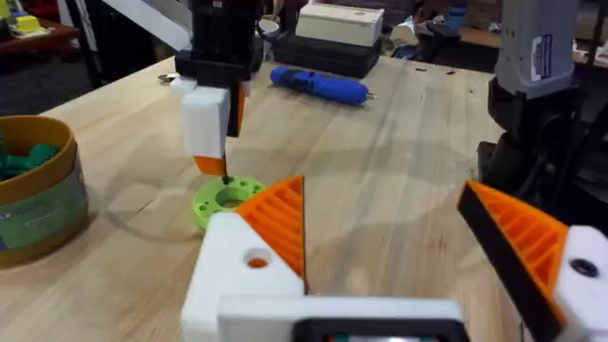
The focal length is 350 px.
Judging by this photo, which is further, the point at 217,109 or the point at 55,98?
the point at 55,98

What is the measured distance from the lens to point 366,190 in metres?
0.46

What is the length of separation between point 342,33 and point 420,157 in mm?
397

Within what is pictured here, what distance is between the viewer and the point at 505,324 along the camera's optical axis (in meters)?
0.31

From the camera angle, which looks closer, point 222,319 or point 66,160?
point 222,319

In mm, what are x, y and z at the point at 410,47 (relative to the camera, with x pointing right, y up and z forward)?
(438, 509, 1381)

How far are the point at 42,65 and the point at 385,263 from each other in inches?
154.20

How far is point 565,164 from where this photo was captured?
0.39 metres

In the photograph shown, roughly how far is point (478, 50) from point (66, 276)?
186.3cm

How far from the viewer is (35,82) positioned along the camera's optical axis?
112.50 inches

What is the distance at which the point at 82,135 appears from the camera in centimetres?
53.6

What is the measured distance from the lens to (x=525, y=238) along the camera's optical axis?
0.17m

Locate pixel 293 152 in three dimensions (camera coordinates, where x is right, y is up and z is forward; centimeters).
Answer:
(-1.2, 3.3, 52.5)

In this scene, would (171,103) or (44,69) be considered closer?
(171,103)

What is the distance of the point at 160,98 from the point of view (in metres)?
0.66

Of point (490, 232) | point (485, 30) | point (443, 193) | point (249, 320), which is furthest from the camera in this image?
point (485, 30)

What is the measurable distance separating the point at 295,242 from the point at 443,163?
1.408ft

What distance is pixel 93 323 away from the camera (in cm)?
29.3

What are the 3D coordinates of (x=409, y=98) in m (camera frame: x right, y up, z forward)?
(0.223, 0.156, 0.709)

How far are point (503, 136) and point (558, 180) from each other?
3.11 inches

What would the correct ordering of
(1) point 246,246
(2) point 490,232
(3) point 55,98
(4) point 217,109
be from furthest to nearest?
(3) point 55,98, (4) point 217,109, (2) point 490,232, (1) point 246,246

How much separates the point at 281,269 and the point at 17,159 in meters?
0.36

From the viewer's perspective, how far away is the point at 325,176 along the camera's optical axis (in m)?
0.48
